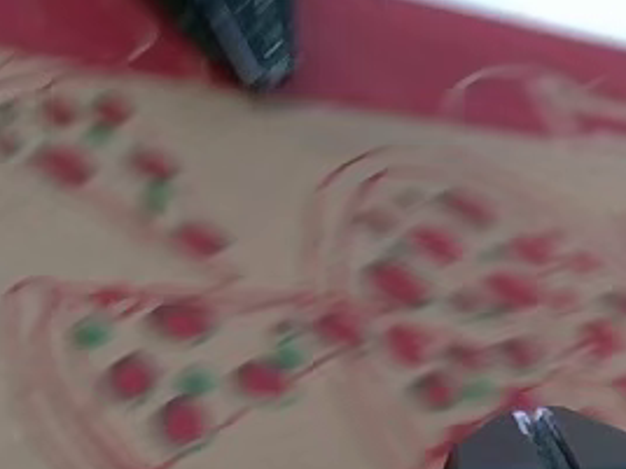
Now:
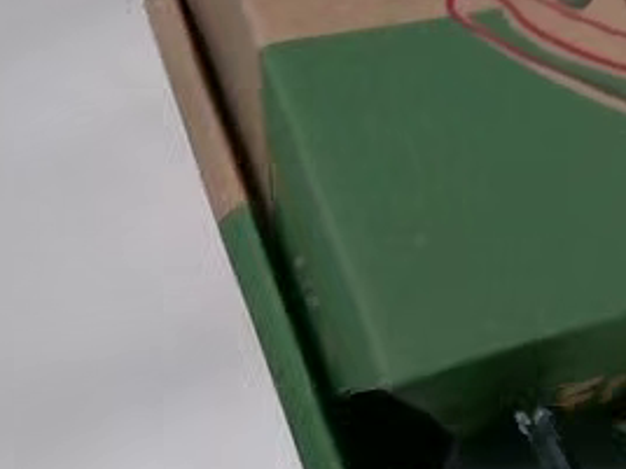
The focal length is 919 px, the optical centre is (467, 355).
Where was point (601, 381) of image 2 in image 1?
out of view
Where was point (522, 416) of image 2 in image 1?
on the gripper
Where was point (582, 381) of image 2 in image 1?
out of view
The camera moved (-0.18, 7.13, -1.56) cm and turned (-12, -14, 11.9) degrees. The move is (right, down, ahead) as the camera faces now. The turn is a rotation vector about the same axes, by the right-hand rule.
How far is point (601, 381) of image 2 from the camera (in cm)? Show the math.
In image 1: out of view, so can't triangulate
Estimated depth ≈ 9.6 cm
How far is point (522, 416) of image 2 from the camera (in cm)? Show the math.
In image 1: it moves with the camera, so can't triangulate
Estimated depth ≈ 9.0 cm
